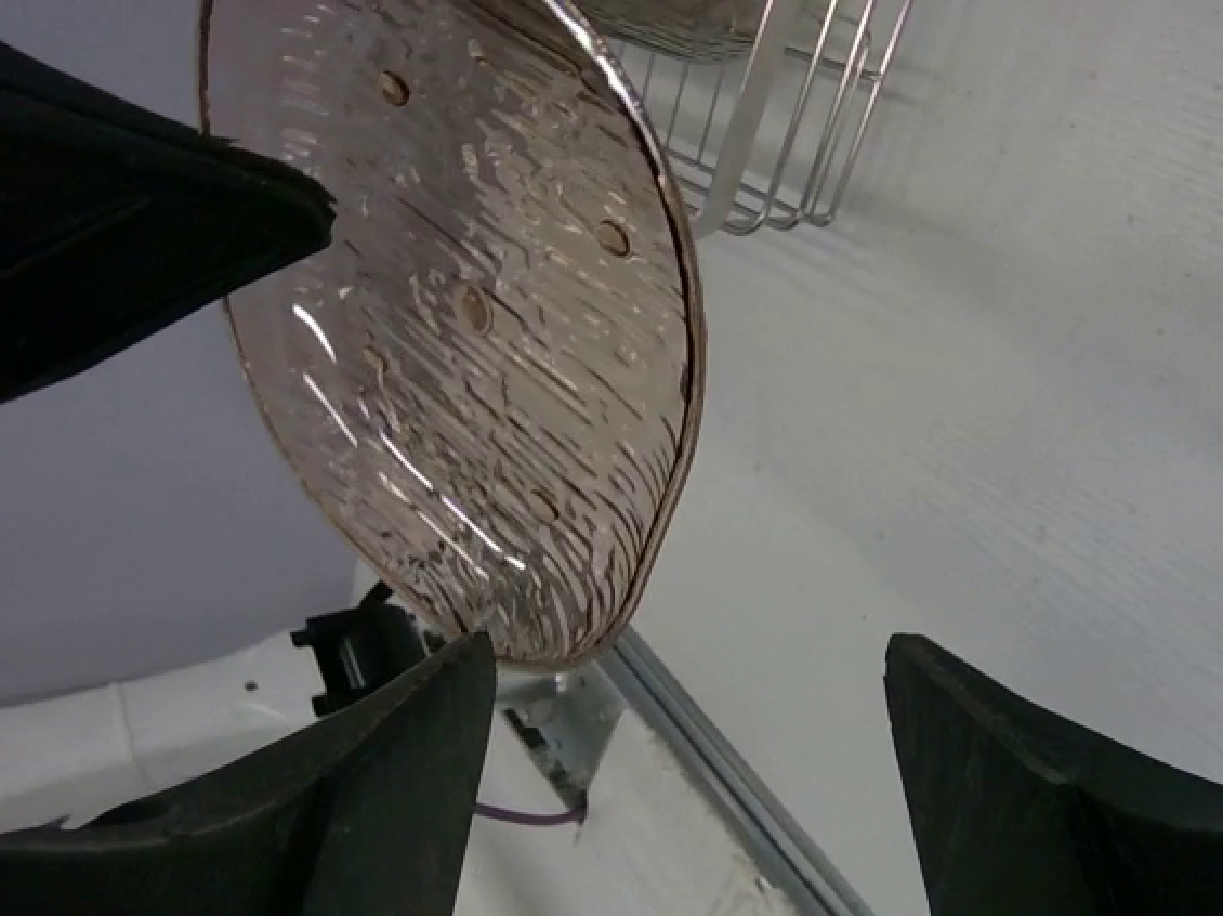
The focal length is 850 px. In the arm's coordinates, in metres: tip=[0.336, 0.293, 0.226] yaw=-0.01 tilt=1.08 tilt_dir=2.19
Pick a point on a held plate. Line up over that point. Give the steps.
Held plate: at (470, 328)
Spot straight below the gripper: (1171, 563)
Gap right in the picture ≈ -0.064 m
Gap up in the picture ≈ 0.065 m
Picture right, in the arm's axes = (cos(yaw), sin(yaw)) = (cos(-0.01), sin(-0.01)) = (1.000, -0.010)
Picture up, in the arm's axes = (-sin(yaw), cos(yaw)) = (0.010, 1.000)
Move = gap right × picture right + gap up × picture up = -0.064 × (1.000, -0.010) + 0.065 × (0.010, 1.000) = (-0.063, 0.066) m
New position = tip + move = (0.336, 0.293) + (-0.063, 0.066) = (0.273, 0.359) m
Distance to move = √((-0.063)² + 0.066²) = 0.091 m
Lined up to begin with (within 0.02 m)? 0.091 ≥ 0.02, so no
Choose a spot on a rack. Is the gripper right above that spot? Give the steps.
Rack: at (784, 131)
Spot straight below the gripper: (1171, 563)
Gap right in the picture ≈ -0.180 m
Gap up in the picture ≈ 0.208 m
Picture right, in the arm's axes = (cos(yaw), sin(yaw)) = (cos(-0.01), sin(-0.01)) = (1.000, -0.010)
Picture up, in the arm's axes = (-sin(yaw), cos(yaw)) = (0.010, 1.000)
Move = gap right × picture right + gap up × picture up = -0.180 × (1.000, -0.010) + 0.208 × (0.010, 1.000) = (-0.178, 0.210) m
New position = tip + move = (0.336, 0.293) + (-0.178, 0.210) = (0.158, 0.503) m
Distance to move = √((-0.178)² + 0.210²) = 0.275 m
Lined up (within 0.02 m)? 0.275 ≥ 0.02, so no
